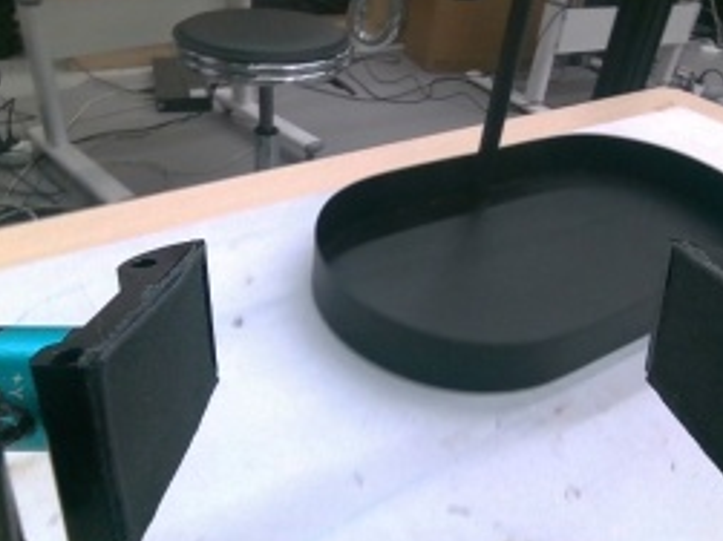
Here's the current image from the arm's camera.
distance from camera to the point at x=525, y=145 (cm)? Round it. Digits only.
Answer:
42
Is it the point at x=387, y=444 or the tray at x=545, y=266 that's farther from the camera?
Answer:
tray at x=545, y=266
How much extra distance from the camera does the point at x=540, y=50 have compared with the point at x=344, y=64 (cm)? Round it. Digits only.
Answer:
114
